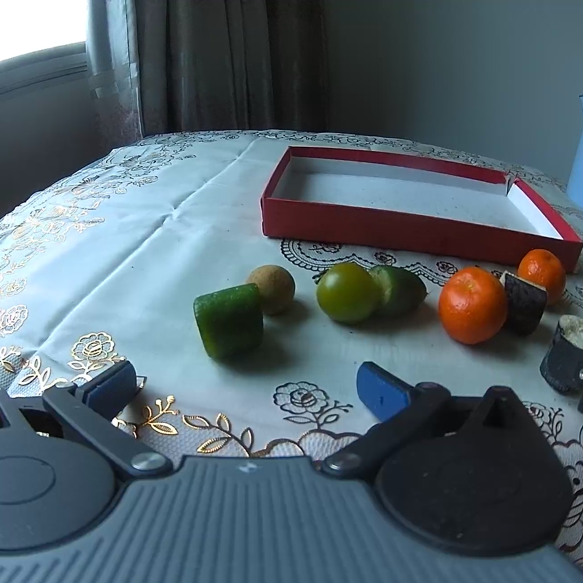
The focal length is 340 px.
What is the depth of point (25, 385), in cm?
15.2
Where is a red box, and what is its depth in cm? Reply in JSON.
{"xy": [405, 231], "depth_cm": 23.5}
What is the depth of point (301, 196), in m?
0.341
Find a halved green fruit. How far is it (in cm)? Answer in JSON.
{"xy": [400, 289], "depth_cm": 17.7}
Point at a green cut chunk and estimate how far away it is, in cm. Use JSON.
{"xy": [230, 321], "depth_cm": 16.0}
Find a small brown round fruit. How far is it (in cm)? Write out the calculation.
Pixel: (272, 289)
Edges: (262, 265), (285, 310)
Apparent size = √((285 - 262)² + (310 - 265)²) = 51 px
Real size ≈ 2.9 cm
Distance = focal length × real size / apparent size = 340 × 2.9 / 51 = 19.3 cm
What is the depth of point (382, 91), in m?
1.035
